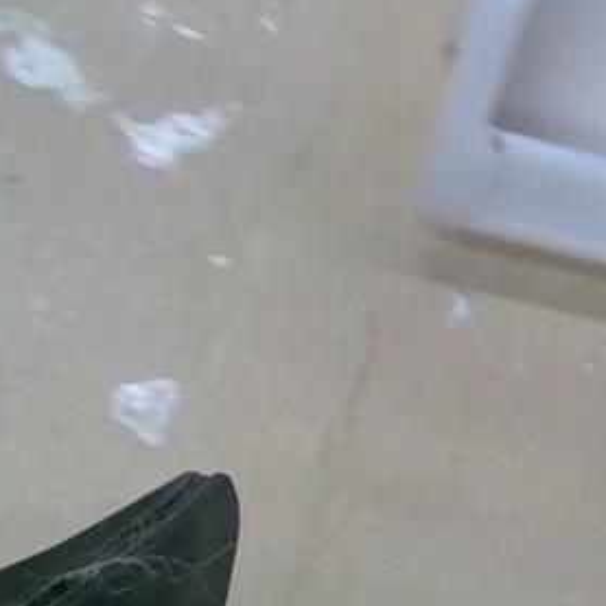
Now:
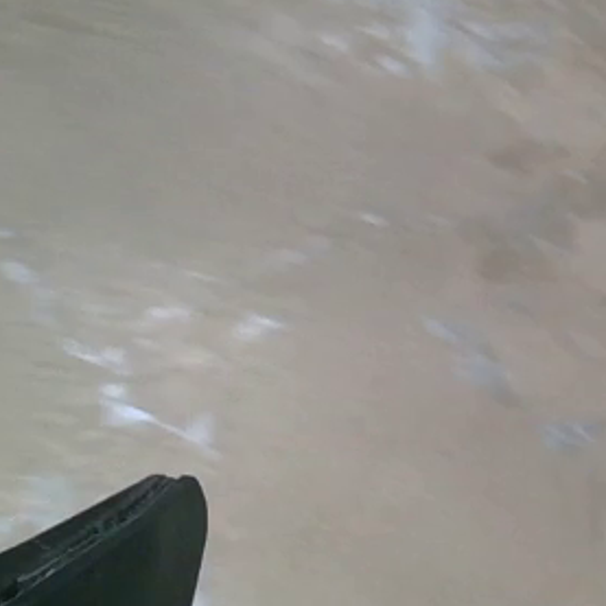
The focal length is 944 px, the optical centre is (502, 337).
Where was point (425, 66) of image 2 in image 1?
out of view
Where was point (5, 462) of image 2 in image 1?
out of view
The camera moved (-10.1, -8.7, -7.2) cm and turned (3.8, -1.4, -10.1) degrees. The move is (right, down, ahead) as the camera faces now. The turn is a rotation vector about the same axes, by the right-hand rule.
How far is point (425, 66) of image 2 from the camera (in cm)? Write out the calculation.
Same point in image 1: out of view, so can't triangulate
Depth ≈ 31.9 cm
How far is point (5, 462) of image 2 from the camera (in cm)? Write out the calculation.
Same point in image 1: out of view, so can't triangulate
Depth ≈ 28.6 cm
